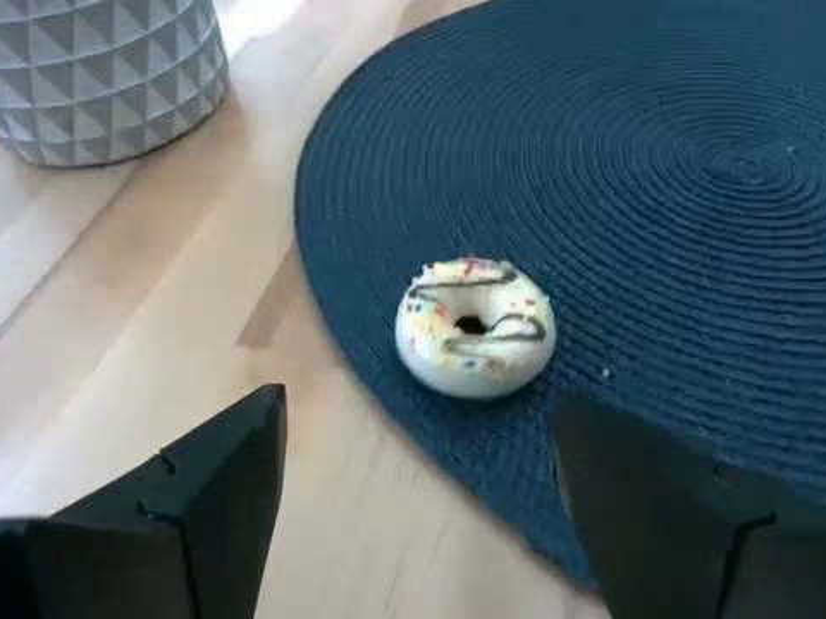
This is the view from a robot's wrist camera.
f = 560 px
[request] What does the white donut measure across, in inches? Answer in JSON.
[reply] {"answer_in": 1.9}
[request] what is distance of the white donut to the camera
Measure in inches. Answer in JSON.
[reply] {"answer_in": 6.4}
